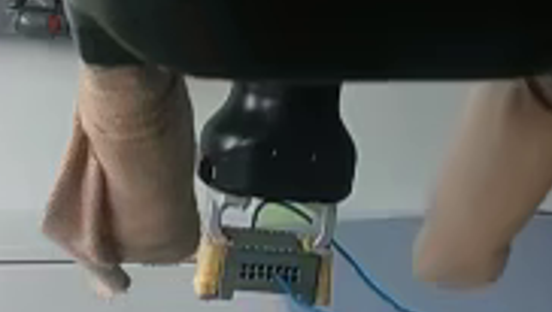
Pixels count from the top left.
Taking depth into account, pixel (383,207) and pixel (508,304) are 1.5 ft apart.
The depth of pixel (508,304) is 3.1 ft.
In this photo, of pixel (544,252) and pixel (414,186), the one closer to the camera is pixel (544,252).
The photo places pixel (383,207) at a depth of 4.6 ft.
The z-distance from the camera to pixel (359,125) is 4.5 ft.
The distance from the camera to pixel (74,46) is 4.1 ft.
